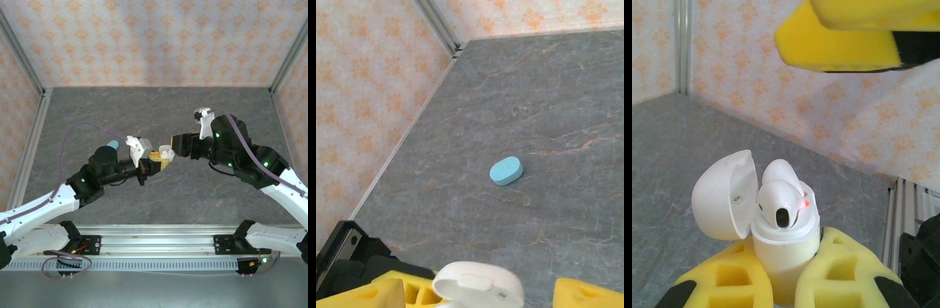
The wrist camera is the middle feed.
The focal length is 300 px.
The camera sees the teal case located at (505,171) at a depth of 52.3 centimeters.
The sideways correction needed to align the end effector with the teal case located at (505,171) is 4.8 centimeters to the right.
